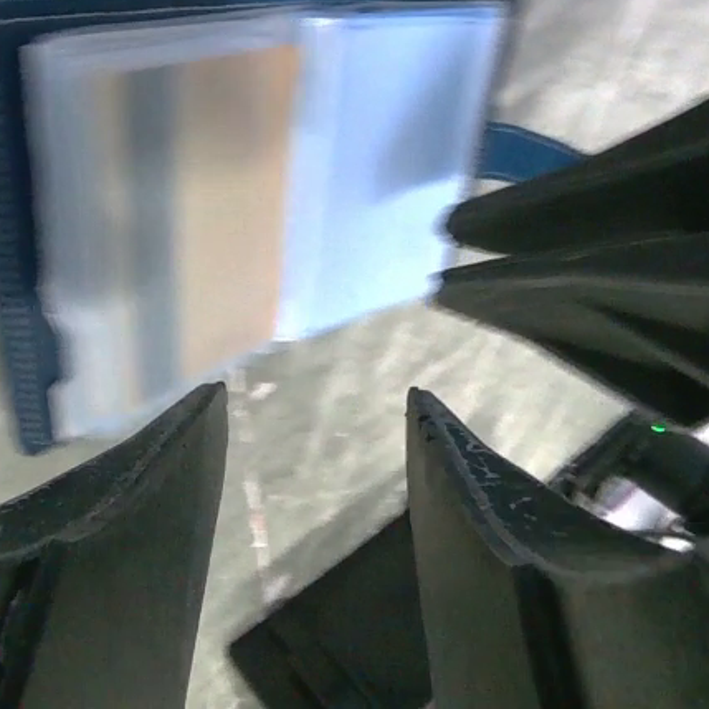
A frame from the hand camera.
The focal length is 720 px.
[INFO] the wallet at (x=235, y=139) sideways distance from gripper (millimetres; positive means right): -20
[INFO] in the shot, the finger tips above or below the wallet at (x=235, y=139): below
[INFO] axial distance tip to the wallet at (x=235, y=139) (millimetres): 57
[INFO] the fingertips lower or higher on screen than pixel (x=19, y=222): lower
